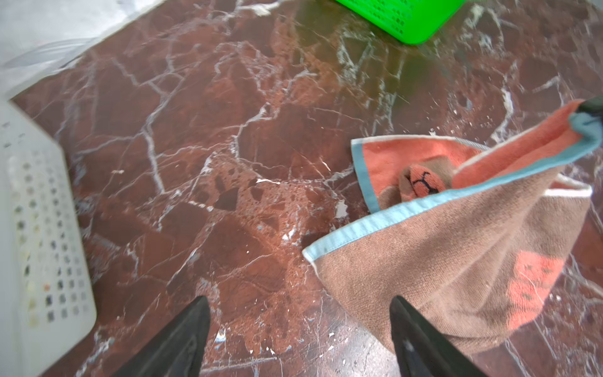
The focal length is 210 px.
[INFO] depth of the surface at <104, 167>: 0.240m
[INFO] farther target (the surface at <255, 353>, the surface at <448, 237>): The surface at <255, 353>
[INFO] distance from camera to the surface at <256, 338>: 0.210m
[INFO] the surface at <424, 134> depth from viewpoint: 0.279m
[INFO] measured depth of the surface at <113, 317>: 0.206m
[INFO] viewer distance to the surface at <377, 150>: 0.265m
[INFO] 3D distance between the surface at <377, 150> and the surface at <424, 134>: 0.071m
